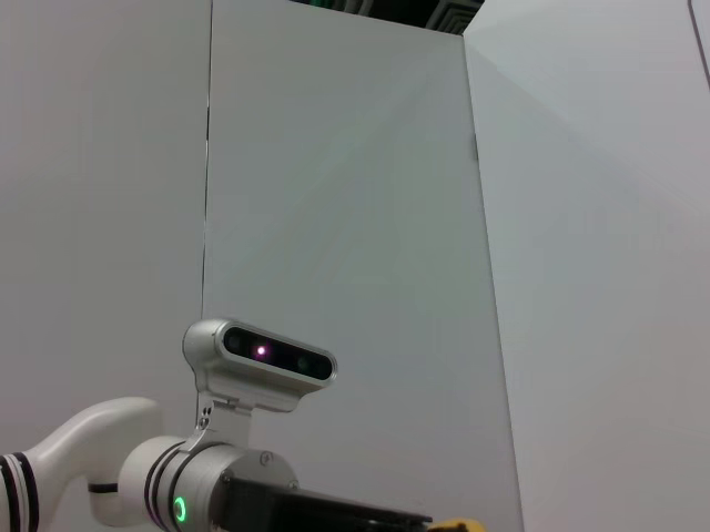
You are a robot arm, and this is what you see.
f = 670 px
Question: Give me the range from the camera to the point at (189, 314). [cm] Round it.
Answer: 76 centimeters

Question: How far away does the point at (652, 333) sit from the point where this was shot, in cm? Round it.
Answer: 66 centimeters

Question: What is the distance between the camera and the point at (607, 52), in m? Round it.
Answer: 0.74 meters

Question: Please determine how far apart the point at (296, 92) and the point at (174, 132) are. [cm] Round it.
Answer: 17 centimeters

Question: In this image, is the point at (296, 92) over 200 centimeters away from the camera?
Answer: no

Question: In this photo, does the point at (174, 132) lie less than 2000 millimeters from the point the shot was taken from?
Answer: yes

